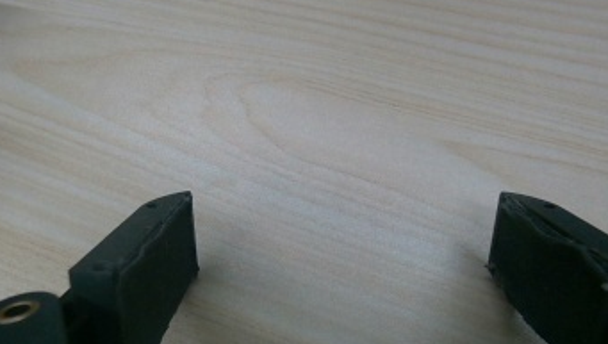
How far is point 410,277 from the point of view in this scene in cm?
10.1

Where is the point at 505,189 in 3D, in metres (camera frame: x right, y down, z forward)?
(0.060, 0.005, 0.115)

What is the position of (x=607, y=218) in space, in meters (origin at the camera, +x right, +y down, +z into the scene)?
(0.087, 0.013, 0.109)

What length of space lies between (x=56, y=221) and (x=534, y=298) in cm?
12.4

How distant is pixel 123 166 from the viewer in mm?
122

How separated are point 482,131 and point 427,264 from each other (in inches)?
2.03

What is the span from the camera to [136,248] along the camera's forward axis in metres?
0.07

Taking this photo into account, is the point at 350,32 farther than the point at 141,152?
Yes

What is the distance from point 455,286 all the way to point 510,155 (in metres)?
0.05

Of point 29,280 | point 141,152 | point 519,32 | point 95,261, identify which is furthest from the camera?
point 519,32

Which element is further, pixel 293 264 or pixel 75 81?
pixel 75 81

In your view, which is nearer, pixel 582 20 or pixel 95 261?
pixel 95 261

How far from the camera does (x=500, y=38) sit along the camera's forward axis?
0.15 metres

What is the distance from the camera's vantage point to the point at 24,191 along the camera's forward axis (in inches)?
4.64

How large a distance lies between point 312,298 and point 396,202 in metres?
0.04

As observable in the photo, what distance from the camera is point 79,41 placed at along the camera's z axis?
0.15m

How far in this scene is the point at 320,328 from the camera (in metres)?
0.10

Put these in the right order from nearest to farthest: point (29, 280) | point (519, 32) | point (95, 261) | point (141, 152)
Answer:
1. point (95, 261)
2. point (29, 280)
3. point (141, 152)
4. point (519, 32)

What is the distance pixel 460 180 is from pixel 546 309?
5.1cm

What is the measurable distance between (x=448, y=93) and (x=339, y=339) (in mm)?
90

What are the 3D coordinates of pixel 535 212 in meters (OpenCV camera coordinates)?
(0.047, 0.008, 0.077)

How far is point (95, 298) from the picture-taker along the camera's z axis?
0.200 ft

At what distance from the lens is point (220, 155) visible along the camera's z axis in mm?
123
